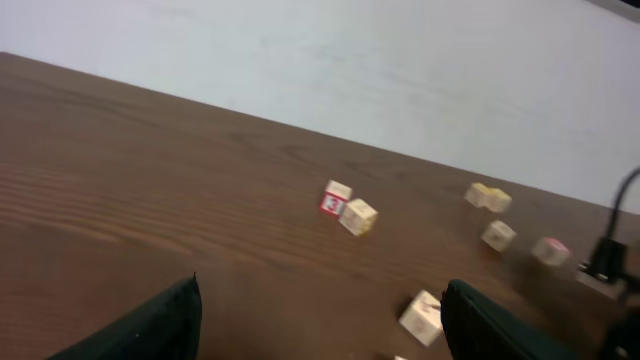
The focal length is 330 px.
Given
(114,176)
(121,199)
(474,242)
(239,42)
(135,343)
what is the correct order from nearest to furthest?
1. (135,343)
2. (121,199)
3. (114,176)
4. (474,242)
5. (239,42)

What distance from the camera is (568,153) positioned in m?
0.697

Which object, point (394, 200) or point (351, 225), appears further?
point (394, 200)

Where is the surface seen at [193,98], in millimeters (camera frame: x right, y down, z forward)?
(-226, -145, 568)

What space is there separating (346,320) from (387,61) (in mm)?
435

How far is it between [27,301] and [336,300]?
0.238 m

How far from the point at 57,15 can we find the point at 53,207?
363mm

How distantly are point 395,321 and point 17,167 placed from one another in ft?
1.337

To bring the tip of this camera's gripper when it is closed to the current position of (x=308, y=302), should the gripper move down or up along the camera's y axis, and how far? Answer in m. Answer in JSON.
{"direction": "down", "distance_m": 0.078}

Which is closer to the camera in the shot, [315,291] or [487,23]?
[315,291]

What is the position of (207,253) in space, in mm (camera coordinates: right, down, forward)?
(-110, 69, 310)

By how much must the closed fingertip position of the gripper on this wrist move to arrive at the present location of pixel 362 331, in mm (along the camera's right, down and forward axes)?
(37, 101, 195)

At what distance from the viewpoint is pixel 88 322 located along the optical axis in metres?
0.228

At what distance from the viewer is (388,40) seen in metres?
0.541

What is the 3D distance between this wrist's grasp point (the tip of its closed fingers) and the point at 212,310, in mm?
203

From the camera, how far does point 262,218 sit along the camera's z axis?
375 mm

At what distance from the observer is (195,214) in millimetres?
347

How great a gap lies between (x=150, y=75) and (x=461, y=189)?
1.929 feet

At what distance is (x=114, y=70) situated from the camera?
1.746 feet

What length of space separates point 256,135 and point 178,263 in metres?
0.291

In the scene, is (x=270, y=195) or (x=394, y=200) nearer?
(x=270, y=195)

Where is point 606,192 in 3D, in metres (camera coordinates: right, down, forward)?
(0.680, 0.028, 0.768)

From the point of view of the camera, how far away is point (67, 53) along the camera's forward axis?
1.683ft

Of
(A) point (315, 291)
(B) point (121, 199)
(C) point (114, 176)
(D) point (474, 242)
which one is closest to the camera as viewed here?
(A) point (315, 291)

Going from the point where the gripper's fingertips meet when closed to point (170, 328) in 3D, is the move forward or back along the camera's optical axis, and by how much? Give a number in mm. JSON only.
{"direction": "back", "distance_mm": 18}

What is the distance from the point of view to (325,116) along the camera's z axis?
0.606 m

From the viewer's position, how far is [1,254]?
0.815ft
